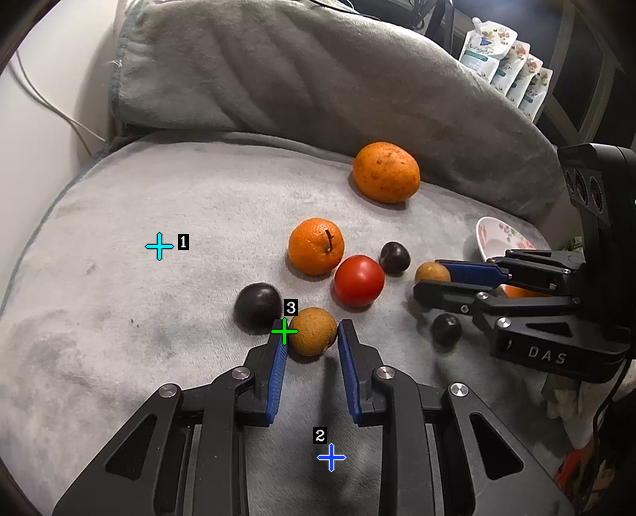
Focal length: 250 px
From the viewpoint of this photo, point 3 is 4 inches away.
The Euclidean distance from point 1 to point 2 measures 6 inches.
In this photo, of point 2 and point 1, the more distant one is point 1.
